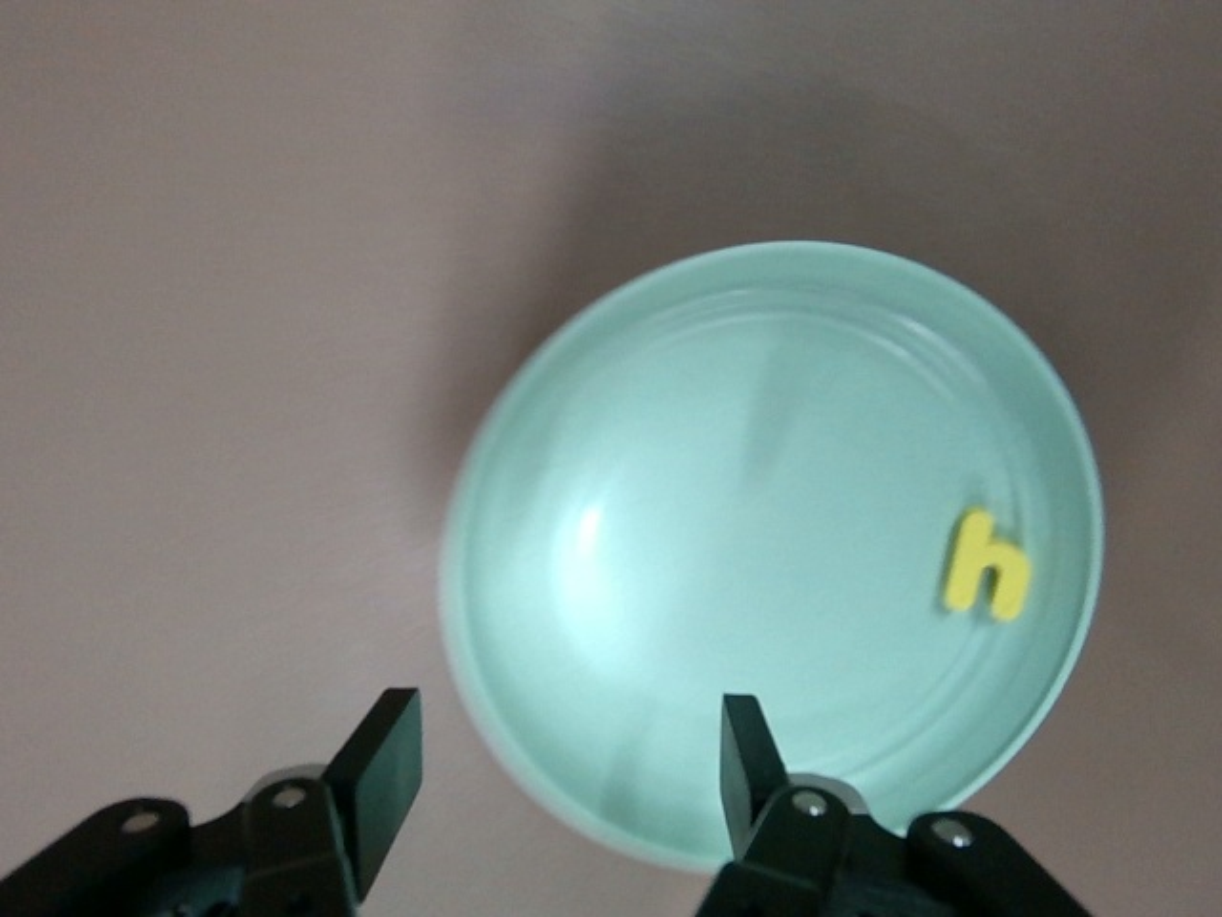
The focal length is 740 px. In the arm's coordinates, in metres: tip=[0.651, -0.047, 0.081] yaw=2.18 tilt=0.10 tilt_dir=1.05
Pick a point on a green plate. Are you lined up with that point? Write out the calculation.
Green plate: pixel (718, 491)
Spot straight below the gripper: (574, 611)
Offset right in the picture ≈ 0.048 m
Offset up in the picture ≈ 0.039 m
Picture right, in the arm's axes = (cos(yaw), sin(yaw)) = (cos(2.18), sin(2.18)) = (-0.572, 0.820)
Picture up, in the arm's axes = (-sin(yaw), cos(yaw)) = (-0.820, -0.572)
Move = offset right * picture right + offset up * picture up = 0.048 * (-0.572, 0.820) + 0.039 * (-0.820, -0.572) = (-0.059, 0.017) m
Target = tip + move = (0.651, -0.047) + (-0.059, 0.017) = (0.592, -0.030) m
Length of the move = sqrt((-0.059)^2 + 0.017^2) = 0.061 m
Lined up (within 0.02 m)? 0.061 >= 0.02, so no
